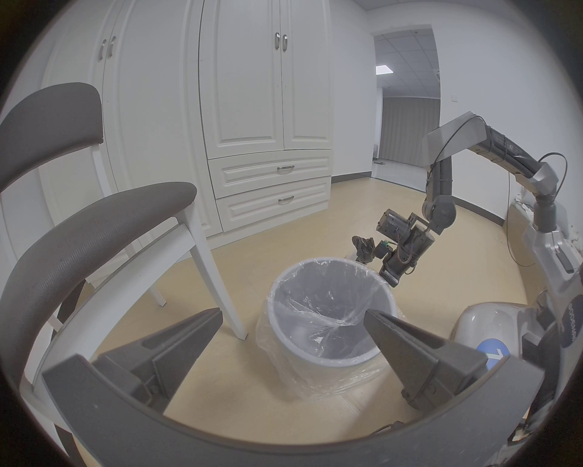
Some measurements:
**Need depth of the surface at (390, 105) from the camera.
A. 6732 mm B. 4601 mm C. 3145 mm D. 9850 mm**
B. 4601 mm

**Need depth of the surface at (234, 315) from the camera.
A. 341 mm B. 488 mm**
A. 341 mm

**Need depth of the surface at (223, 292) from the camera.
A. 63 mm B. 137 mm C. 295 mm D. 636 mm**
C. 295 mm

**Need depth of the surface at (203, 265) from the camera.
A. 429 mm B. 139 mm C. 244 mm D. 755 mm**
C. 244 mm

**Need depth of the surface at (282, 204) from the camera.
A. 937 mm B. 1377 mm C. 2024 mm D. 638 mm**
A. 937 mm

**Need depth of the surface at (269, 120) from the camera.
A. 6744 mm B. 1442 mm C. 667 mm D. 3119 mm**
C. 667 mm

